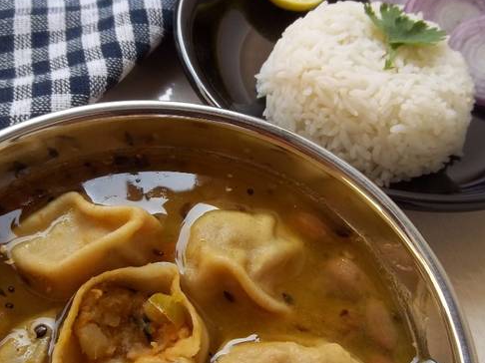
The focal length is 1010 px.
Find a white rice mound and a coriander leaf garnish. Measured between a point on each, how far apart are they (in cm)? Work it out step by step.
White rice mound: pixel (366, 95), depth ≈ 43.6 cm
Coriander leaf garnish: pixel (402, 30), depth ≈ 45.4 cm
Difference across the image ≈ 3.6 cm
Depth difference = 45.4 - 43.6 = 1.8 cm
Straight-line distance = √(difference across the image² + depth difference²) = √(3.6² + 1.8²) = 4.0 cm
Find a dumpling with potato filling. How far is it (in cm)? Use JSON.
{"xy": [125, 340], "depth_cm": 33.0}
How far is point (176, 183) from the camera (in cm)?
35.9
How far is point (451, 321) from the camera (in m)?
0.313
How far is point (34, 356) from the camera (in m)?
0.323
